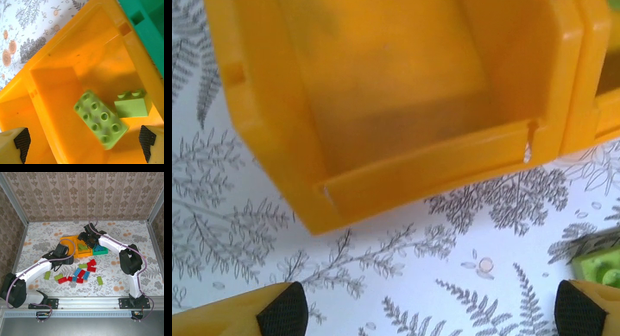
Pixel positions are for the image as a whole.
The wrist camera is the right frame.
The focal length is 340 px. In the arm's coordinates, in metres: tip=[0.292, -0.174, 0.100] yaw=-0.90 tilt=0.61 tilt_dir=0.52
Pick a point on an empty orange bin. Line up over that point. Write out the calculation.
Empty orange bin: at (405, 96)
Spot straight below the gripper: (413, 262)
Error right in the picture: about -0.004 m
Error up in the picture: about 0.090 m
Picture right, in the arm's axes = (cos(yaw), sin(yaw)) = (cos(-0.90), sin(-0.90)) = (0.622, -0.783)
Picture up, in the arm's axes = (-sin(yaw), cos(yaw)) = (0.783, 0.622)
Move = error right * picture right + error up * picture up = -0.004 * (0.622, -0.783) + 0.090 * (0.783, 0.622) = (0.068, 0.059) m
Target = tip + move = (0.292, -0.174) + (0.068, 0.059) = (0.360, -0.115) m
Length of the move = sqrt(0.068^2 + 0.059^2) = 0.090 m
Already lined up (within 0.02 m)? 0.090 >= 0.02, so no
